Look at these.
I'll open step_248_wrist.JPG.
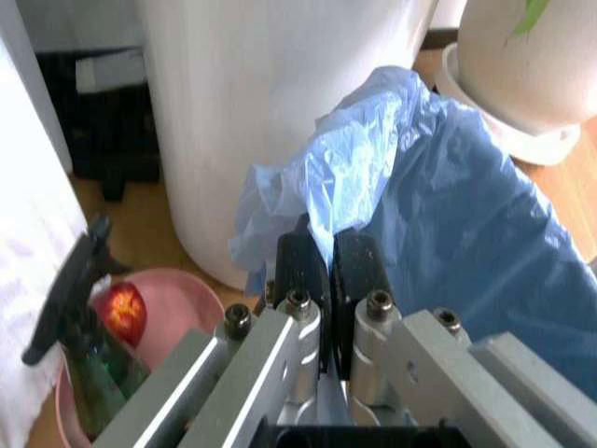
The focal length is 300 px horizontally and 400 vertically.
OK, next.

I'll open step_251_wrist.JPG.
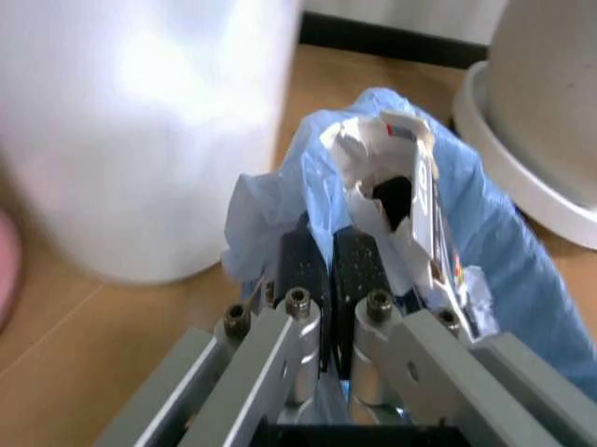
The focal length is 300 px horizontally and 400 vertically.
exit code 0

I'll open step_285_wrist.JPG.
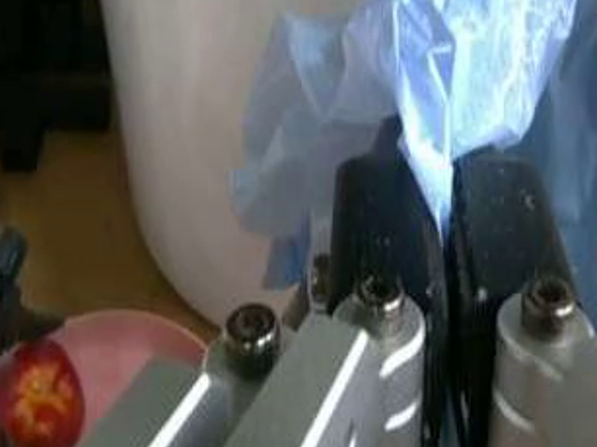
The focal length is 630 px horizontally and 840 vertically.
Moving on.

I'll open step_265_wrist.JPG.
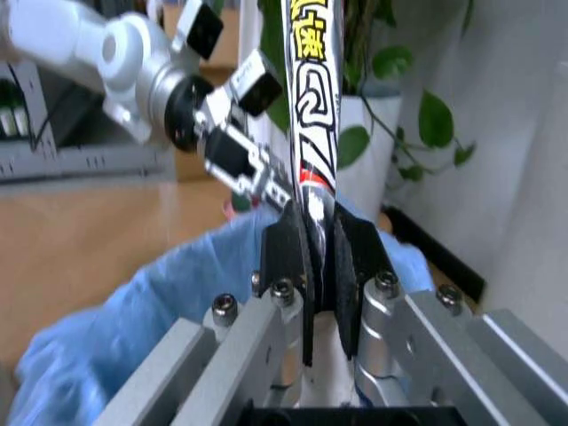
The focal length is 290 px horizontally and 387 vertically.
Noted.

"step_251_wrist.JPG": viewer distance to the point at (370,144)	14.2 centimeters
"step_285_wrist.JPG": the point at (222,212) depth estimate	45.3 centimeters
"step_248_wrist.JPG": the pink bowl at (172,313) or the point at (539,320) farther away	The pink bowl at (172,313)
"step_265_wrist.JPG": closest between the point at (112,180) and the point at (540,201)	The point at (540,201)
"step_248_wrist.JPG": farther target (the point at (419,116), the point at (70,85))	The point at (70,85)
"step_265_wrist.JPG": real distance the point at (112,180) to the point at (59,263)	50.6 centimeters
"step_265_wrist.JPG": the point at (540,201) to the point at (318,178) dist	40.5 centimeters
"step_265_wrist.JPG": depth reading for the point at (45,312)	69.7 centimeters
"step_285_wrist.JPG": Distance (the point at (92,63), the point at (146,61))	26.4 centimeters
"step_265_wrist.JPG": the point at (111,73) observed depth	34.2 centimeters
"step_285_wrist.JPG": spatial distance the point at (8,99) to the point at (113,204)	12.5 centimeters
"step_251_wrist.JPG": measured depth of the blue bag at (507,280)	22.0 centimeters
